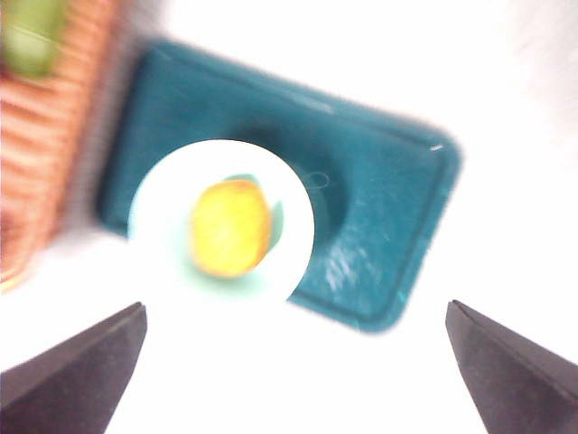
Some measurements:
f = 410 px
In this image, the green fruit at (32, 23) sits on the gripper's left.
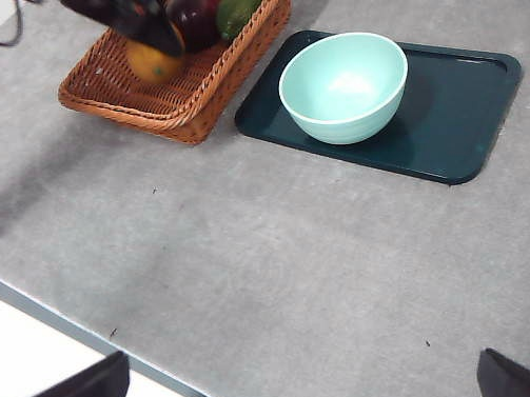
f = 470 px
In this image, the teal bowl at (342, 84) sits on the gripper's right.
